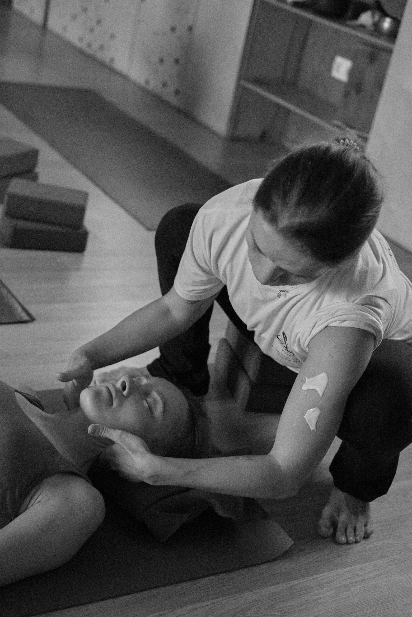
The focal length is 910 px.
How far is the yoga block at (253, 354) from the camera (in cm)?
210.7
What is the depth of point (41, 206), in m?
2.67
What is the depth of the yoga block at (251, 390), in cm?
211.9
